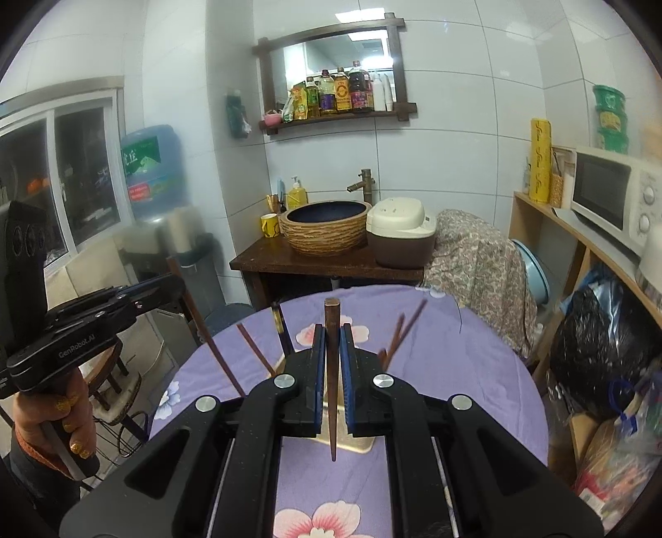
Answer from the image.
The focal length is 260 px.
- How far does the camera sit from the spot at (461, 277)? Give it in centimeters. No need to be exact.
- 75cm.
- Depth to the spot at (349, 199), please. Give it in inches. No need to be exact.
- 49in.
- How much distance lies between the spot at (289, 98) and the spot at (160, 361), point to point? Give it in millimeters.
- 1510mm.
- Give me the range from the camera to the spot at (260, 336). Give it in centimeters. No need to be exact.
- 59cm.
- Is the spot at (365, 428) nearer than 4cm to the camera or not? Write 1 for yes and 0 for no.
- 0
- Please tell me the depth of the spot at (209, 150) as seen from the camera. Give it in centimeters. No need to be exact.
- 88cm.
